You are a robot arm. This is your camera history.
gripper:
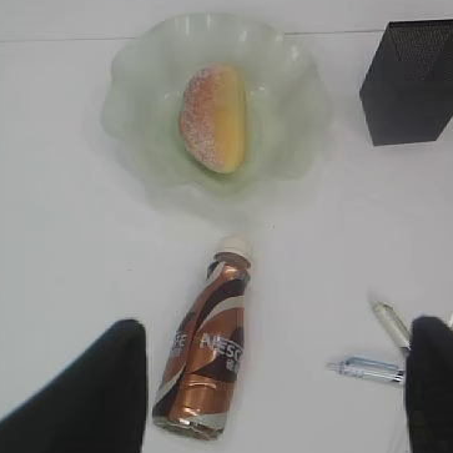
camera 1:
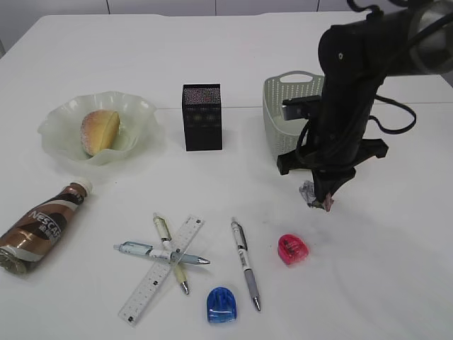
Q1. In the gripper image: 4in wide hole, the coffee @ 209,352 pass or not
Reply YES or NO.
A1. YES

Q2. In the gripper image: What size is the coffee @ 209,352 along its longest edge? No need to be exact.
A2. It comes to about 6in.

